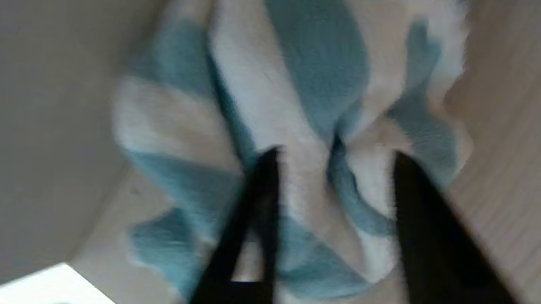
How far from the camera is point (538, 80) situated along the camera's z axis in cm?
21.7

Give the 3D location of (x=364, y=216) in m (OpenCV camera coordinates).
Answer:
(0.044, 0.029, 0.187)

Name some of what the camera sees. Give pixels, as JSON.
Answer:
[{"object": "cloth", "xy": [297, 57]}]

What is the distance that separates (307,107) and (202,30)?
0.053m

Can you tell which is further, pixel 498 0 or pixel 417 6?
pixel 498 0

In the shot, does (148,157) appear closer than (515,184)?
Yes

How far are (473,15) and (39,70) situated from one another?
214 mm

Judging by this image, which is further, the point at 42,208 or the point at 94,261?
the point at 94,261

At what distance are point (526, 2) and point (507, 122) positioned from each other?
65 mm

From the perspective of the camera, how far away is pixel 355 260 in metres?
0.195

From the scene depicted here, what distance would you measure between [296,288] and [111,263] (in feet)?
0.474

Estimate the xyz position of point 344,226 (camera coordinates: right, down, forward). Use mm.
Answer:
(35, 35, 189)

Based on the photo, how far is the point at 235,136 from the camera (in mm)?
178

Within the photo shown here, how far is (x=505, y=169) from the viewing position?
0.725 ft

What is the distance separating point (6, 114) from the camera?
0.567 ft

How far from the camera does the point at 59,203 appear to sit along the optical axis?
240 millimetres

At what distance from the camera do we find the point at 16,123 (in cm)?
18.0

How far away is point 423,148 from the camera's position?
17.6 centimetres
